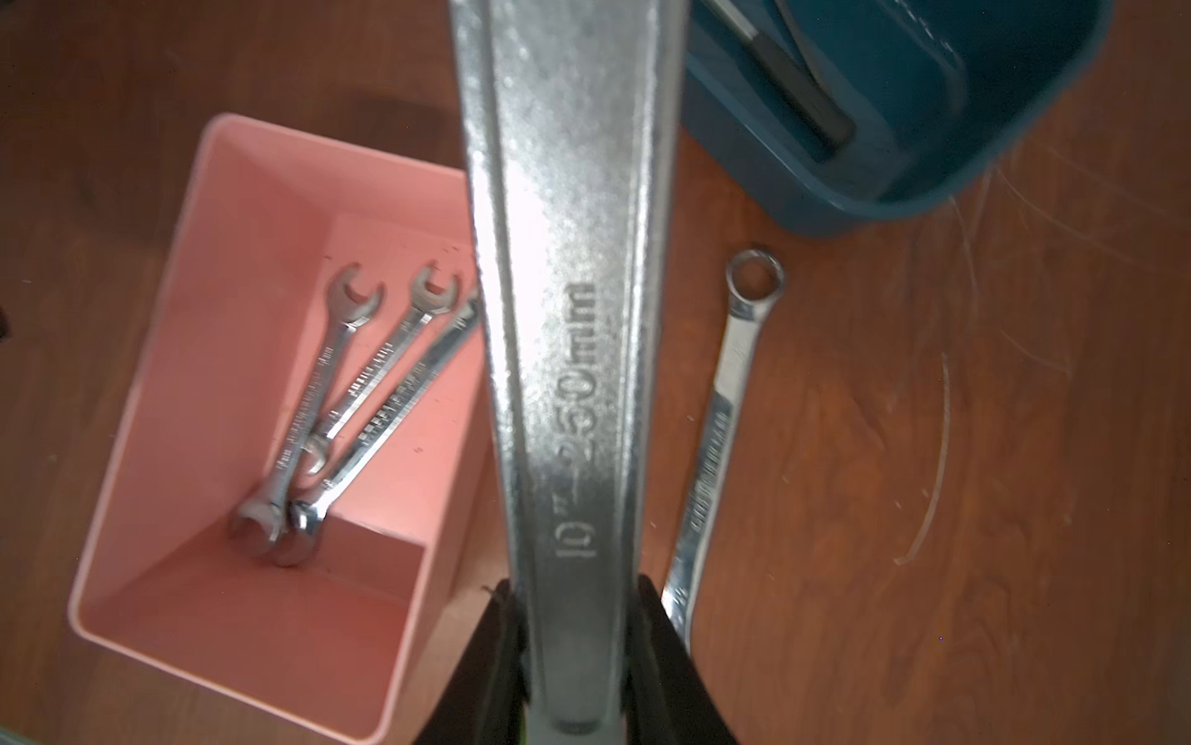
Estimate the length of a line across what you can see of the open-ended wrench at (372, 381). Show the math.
Actual size ≈ 13.3 cm
Opposite edges: (310, 474), (434, 291)
Apparent size = √((434 − 310)² + (474 − 291)²) = 221 px
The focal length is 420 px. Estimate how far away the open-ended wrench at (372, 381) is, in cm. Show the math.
Depth = focal length × actual size ÷ apparent size = 420 × 13.3 ÷ 221 = 25.3 cm
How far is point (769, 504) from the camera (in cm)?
25.2
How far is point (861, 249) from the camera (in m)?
0.257
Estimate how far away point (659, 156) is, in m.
0.048
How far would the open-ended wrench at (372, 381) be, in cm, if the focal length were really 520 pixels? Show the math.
Depth = focal length × actual size ÷ apparent size = 520 × 13.3 ÷ 221 = 31.3 cm
